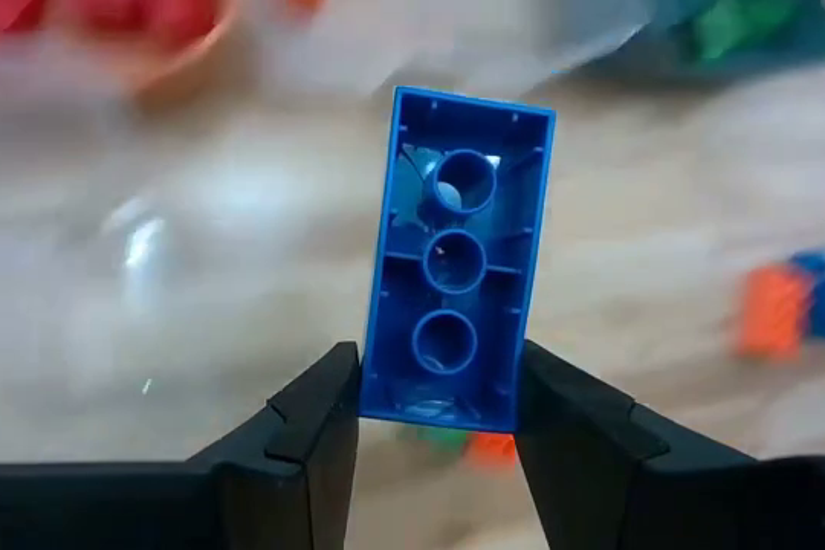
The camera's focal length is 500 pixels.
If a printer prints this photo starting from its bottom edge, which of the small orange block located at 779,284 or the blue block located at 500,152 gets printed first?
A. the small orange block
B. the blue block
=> A. the small orange block
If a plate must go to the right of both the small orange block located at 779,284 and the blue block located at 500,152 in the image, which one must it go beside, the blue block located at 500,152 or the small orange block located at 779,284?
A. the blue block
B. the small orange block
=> B. the small orange block
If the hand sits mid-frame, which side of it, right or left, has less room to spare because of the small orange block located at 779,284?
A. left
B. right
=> B. right
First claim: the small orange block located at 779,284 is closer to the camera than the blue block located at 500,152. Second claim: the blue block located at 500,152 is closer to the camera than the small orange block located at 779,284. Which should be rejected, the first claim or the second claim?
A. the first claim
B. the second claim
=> A. the first claim
